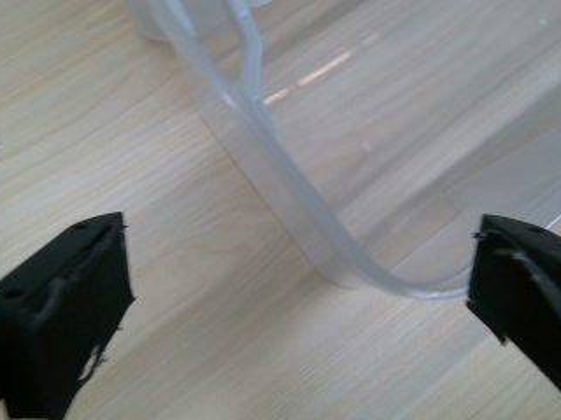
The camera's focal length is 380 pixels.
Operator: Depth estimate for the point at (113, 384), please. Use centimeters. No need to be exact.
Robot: The point at (113, 384) sits about 21 centimeters away.
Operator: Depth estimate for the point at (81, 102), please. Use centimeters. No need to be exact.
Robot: The point at (81, 102) sits about 24 centimeters away.
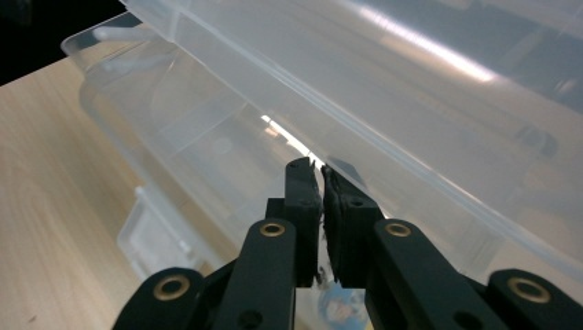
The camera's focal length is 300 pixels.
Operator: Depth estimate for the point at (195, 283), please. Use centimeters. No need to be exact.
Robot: The point at (195, 283) sits about 6 centimeters away.
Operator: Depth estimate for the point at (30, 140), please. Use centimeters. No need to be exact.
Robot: The point at (30, 140) sits about 35 centimeters away.
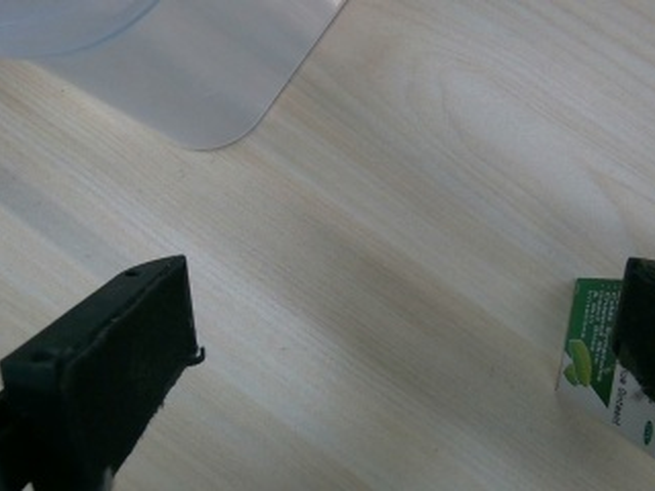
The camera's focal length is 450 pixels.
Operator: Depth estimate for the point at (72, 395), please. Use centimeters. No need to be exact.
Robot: The point at (72, 395) sits about 6 centimeters away.
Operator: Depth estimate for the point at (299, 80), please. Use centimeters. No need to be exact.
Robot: The point at (299, 80) sits about 18 centimeters away.
